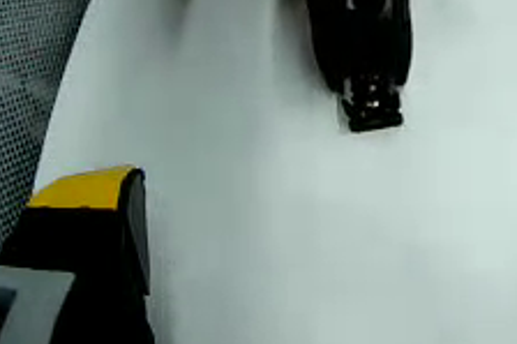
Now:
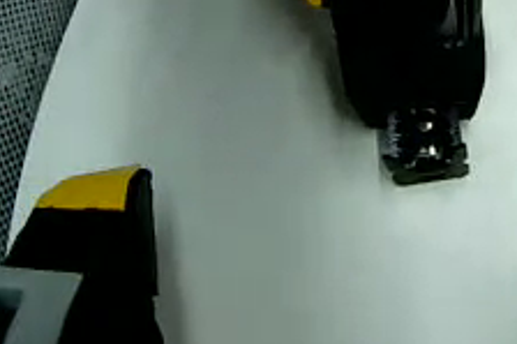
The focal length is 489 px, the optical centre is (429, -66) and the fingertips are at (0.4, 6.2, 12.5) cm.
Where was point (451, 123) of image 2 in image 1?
[389, 86]
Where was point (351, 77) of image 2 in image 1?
[320, 55]
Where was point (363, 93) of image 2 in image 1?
[328, 66]
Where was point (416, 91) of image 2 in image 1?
[366, 62]
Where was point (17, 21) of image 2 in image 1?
[26, 28]
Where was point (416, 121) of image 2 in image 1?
[364, 84]
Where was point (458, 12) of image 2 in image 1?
[392, 4]
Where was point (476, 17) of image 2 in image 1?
[405, 9]
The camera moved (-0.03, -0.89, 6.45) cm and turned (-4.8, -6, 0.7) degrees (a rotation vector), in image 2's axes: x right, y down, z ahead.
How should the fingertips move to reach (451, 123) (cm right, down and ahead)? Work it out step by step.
Same point in image 1: (389, 86)
Lens distortion: small
Corrected for the turn = (389, 86) rotated by (4.8, 6, -0.7) degrees = (442, 42)
Parallax in y = 42 - 123 = -81 px
Pixels from centre = 42 - (-66) = 108 px
Depth = (focal length * move down - pixels from centre * move ahead) / parallax = (489 * (-0.89) - 108 * 6.45) / (-81) = (-435.21 - 696.6) / (-81) = -1131.81 / (-81) = 14.0 cm
Right of the camera: about 0.7 cm
Down from the camera: about 5.7 cm
Offset = (right, down, depth) - fingertips = (0.7, 5.7, 14.0) - (0.4, 6.2, 12.5) = (0.3, -0.5, 1.5) cm
Would the fingertips close on that exact spot? maybe
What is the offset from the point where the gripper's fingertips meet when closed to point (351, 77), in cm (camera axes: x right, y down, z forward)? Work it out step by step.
Same point in image 1: (320, 55)
Lens distortion: small
Corrected for the turn = (320, 55) rotated by (4.8, 6, -0.7) degrees = (375, 12)
Parallax in y = 12 - 77 = -65 px
Pixels from centre = 12 - (-66) = 78 px
Depth = (focal length * move down - pixels from centre * move ahead) / parallax = (489 * (-0.89) - 78 * 6.45) / (-65) = (-435.21 - 503.1) / (-65) = -938.31 / (-65) = 14.4 cm
Right of the camera: about -2.4 cm
Down from the camera: about 4.4 cm
Offset = (right, down, depth) - fingertips = (-2.4, 4.4, 14.4) - (0.4, 6.2, 12.5) = (-2.8, -1.8, 1.9) cm
Would the fingertips close on that exact spot? no
